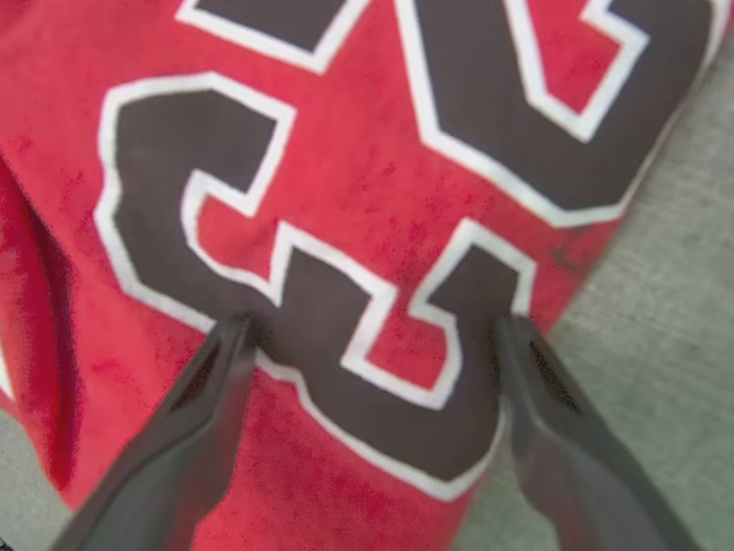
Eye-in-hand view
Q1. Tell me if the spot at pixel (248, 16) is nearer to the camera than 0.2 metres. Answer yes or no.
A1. yes

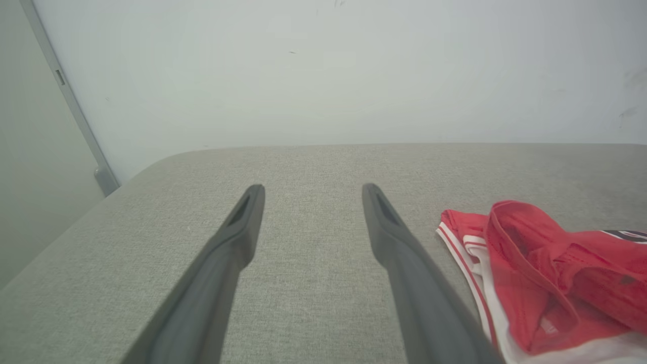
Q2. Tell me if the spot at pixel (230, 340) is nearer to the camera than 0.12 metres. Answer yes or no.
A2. no

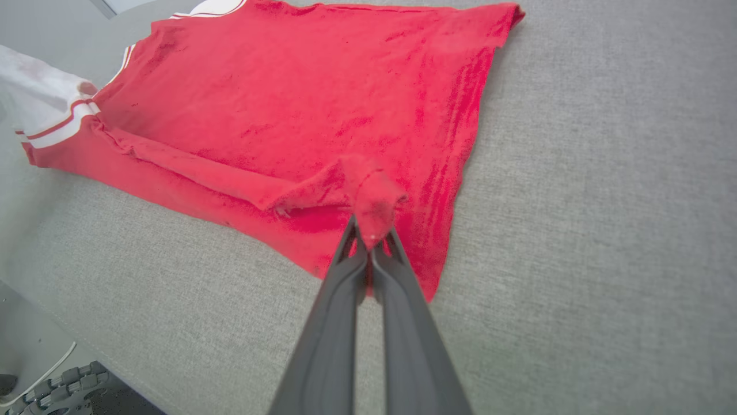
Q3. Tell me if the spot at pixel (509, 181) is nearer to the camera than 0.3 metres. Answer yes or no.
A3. yes

